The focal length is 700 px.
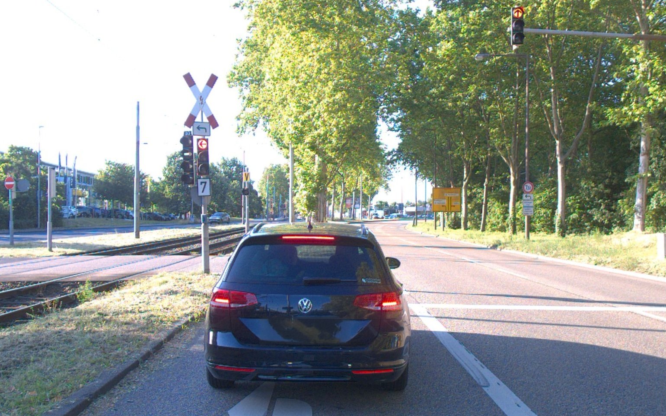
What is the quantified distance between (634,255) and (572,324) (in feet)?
42.8

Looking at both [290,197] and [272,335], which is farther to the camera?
[290,197]

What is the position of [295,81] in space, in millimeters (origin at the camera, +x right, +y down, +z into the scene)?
(-1965, -6382, 37216)

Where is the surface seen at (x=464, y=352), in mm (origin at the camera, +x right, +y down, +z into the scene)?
(1526, 1598, 8068)

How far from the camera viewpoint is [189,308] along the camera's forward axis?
10.6 m

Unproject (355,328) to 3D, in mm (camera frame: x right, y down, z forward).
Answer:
(177, 890, 5371)

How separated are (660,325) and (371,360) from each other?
6.78 metres

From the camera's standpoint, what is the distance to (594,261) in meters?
24.5

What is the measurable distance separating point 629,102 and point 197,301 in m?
26.9

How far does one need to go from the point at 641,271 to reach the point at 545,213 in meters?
41.8

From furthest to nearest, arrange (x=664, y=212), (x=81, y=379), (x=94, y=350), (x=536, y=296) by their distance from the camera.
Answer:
(x=664, y=212), (x=536, y=296), (x=94, y=350), (x=81, y=379)

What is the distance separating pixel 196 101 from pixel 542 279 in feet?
31.6

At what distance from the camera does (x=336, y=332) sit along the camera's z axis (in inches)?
213

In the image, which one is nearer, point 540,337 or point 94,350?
point 94,350

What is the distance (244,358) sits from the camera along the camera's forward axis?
5.37m

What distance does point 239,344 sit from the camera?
17.5 ft

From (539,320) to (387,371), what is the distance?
590cm

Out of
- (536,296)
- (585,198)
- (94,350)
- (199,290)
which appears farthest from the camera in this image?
(585,198)

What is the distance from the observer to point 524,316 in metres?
10.9

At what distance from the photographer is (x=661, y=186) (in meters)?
37.2

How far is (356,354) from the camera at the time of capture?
5.40m

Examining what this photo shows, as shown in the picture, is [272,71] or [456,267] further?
[272,71]

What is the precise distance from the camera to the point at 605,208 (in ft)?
168
